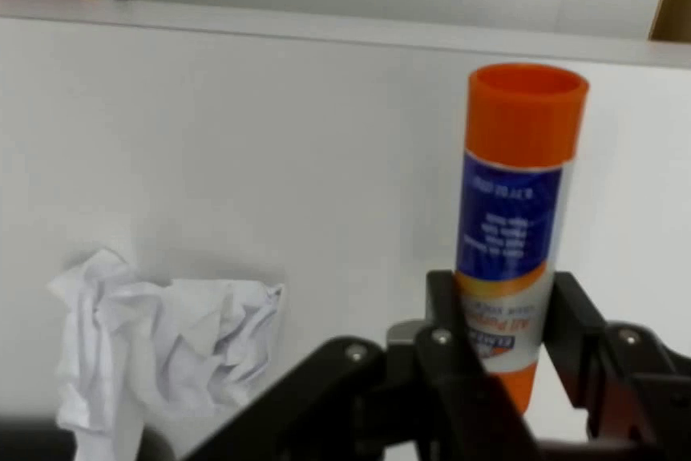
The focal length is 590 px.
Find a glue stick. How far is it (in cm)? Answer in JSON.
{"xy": [512, 231], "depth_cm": 14.1}
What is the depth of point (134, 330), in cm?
21.5
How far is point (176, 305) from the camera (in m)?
0.219
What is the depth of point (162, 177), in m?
0.227
